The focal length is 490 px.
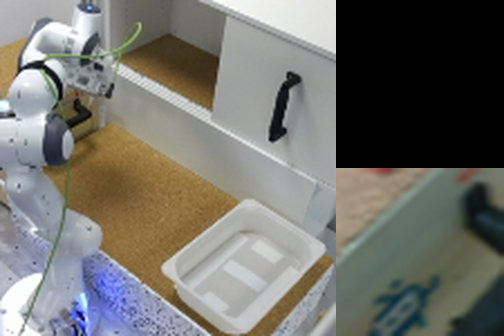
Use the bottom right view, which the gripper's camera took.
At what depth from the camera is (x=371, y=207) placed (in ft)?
0.975

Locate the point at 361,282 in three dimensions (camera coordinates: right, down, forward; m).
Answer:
(-0.037, 0.019, 0.313)

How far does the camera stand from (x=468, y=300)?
446 mm

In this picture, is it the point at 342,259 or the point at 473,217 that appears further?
the point at 473,217

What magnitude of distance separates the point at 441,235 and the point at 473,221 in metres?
0.027

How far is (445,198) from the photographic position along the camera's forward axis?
32.8 centimetres

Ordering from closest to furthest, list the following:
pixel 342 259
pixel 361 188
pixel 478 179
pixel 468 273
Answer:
pixel 342 259, pixel 361 188, pixel 478 179, pixel 468 273

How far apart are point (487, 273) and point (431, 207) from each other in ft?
0.455

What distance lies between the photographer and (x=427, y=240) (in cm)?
34.2

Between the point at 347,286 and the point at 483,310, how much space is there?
9.2cm

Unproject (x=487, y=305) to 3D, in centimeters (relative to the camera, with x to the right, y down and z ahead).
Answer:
(4.5, 3.6, 32.9)

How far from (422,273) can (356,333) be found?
0.065 meters

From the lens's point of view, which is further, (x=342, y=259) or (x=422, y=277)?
(x=422, y=277)

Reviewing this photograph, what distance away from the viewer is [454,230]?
0.361 m

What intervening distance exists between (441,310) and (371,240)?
0.474ft

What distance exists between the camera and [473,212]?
355mm

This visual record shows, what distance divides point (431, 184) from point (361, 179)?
0.045 meters

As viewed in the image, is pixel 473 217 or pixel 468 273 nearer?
pixel 473 217

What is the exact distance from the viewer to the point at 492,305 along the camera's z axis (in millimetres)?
329

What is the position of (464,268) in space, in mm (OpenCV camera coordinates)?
(37, 14, 406)

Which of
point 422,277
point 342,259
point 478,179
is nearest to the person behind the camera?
point 342,259

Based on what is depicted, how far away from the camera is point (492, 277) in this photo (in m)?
0.453

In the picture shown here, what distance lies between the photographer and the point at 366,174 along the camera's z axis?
313 millimetres
